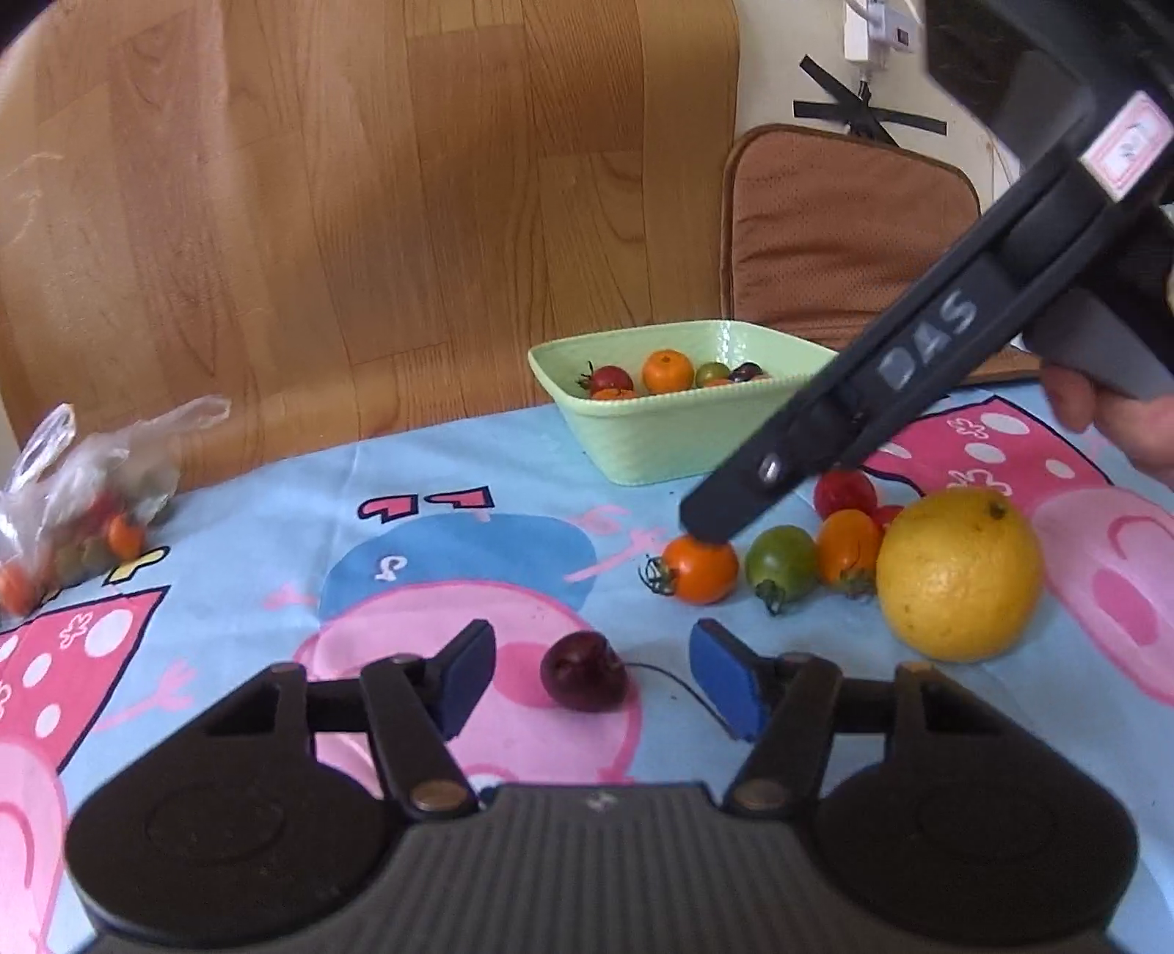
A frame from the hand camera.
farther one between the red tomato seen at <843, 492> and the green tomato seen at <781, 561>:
red tomato
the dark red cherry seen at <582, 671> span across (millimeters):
26
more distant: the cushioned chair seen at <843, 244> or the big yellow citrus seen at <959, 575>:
cushioned chair
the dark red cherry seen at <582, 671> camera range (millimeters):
165
